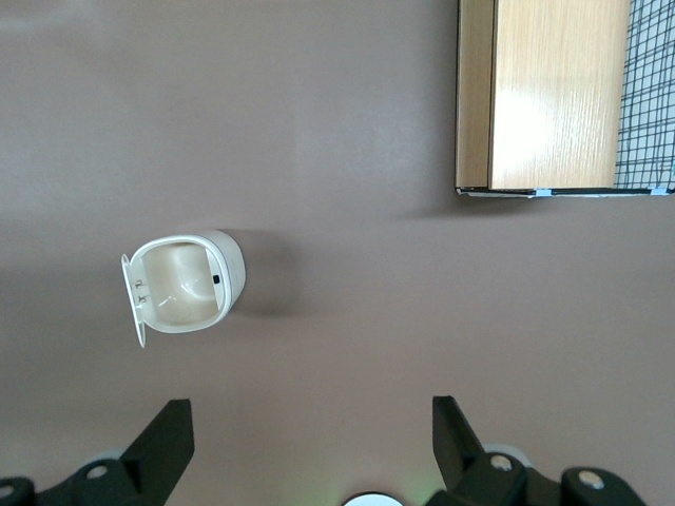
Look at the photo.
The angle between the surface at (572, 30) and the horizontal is 1°.
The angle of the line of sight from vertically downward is 9°.
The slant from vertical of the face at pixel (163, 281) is 4°.
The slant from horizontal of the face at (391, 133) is 0°.
